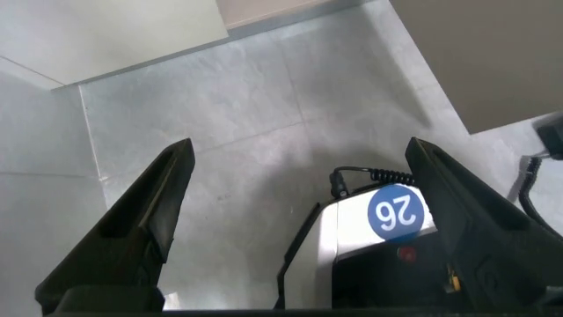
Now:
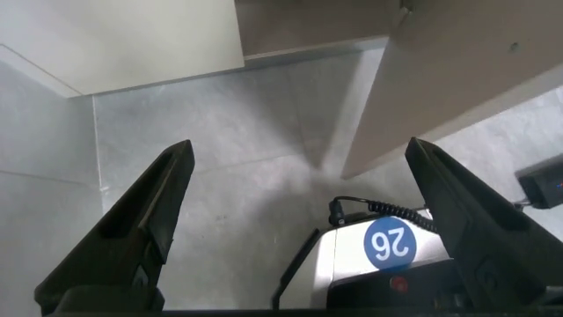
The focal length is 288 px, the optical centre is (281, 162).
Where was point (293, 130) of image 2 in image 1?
[289, 100]
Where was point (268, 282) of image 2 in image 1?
[277, 257]
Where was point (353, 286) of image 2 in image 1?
[358, 259]
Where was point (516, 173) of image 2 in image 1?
[534, 124]
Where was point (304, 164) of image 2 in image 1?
[303, 135]
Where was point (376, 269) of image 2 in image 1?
[382, 239]
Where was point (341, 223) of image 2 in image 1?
[343, 195]
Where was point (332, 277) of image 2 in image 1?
[336, 252]
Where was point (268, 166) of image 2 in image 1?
[266, 141]
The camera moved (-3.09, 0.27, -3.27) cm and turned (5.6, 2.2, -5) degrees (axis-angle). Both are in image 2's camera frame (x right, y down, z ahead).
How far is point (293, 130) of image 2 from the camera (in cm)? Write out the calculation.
Same point in image 1: (289, 100)
Lens distortion: small
Without the rotation = (289, 100) rotated by (-5.6, -2.2, 5) degrees = (282, 129)
Parallax in x = 282 − 293 = -11 px
Pixels from centre = 282 − 281 = 1 px
Depth = (focal length × move right − pixels from centre × move ahead) ÷ parallax = (288 × (-3.09) − 1 × (-3.27)) ÷ (-11) = (-889.92 − (-3.27)) ÷ (-11) = -886.65 ÷ (-11) = 80.6 cm
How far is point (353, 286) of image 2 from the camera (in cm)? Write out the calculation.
Same point in image 1: (358, 259)
Lens distortion: small
Without the rotation = (358, 259) rotated by (-5.6, -2.2, 5) degrees = (339, 297)
Parallax in x = 339 − 353 = -14 px
Pixels from centre = 339 − 281 = 58 px
Depth = (focal length × move right − pixels from centre × move ahead) ÷ parallax = (288 × (-3.09) − 58 × (-3.27)) ÷ (-14) = (-889.92 − (-189.66)) ÷ (-14) = -700.26 ÷ (-14) = 50.0 cm
